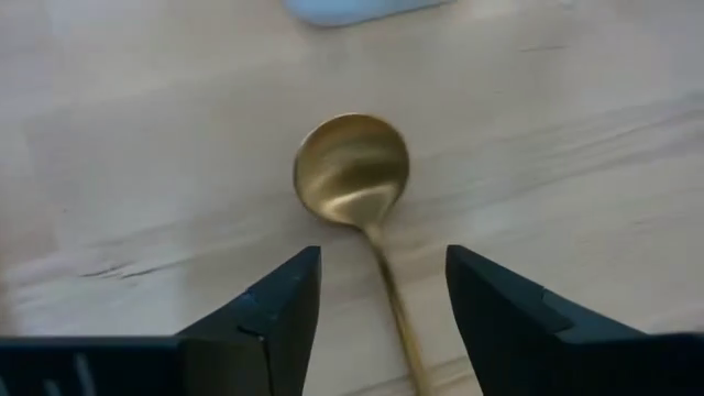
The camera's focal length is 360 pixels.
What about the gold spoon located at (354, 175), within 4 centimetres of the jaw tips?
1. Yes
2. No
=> 1
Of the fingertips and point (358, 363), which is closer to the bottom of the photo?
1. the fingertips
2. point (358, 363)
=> 2
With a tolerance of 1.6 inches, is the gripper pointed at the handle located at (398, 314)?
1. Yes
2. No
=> 1
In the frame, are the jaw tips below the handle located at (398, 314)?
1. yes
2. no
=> 2
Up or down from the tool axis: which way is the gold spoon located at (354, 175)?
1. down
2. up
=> 2
